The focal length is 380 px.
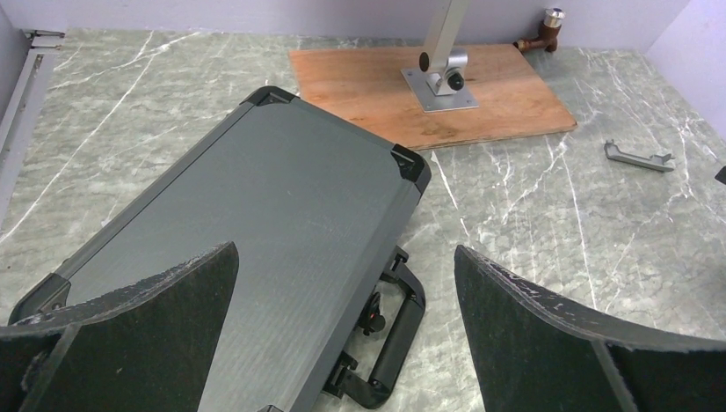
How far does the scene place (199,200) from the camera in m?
0.321

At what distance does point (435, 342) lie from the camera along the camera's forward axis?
39.4 cm

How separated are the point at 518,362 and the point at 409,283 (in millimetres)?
306

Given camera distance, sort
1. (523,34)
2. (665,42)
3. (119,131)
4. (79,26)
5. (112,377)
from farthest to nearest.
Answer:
(665,42), (523,34), (79,26), (119,131), (112,377)

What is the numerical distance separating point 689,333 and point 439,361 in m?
0.327

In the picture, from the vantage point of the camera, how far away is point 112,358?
74 mm

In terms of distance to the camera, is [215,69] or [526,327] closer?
[526,327]

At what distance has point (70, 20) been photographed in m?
0.556

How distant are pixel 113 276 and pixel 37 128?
311mm

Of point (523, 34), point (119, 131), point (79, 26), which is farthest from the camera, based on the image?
point (523, 34)

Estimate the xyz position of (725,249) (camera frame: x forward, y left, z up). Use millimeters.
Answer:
(550, -526, -63)

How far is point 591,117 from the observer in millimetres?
675

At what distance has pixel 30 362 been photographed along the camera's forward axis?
2.20 inches

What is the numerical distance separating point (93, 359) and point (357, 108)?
0.513m

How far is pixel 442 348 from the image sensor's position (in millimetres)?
392

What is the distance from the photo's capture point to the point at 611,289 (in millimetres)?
473

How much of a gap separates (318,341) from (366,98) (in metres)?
0.394

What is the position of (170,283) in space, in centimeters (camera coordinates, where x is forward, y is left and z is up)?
(9.8, 5.0, -2.0)

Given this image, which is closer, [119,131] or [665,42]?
[119,131]

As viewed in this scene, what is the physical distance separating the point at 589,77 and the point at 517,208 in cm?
41.6

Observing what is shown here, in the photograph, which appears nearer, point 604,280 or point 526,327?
point 526,327

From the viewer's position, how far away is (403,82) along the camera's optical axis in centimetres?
60.6

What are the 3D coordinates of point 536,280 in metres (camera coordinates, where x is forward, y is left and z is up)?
(0.460, -0.211, -0.090)
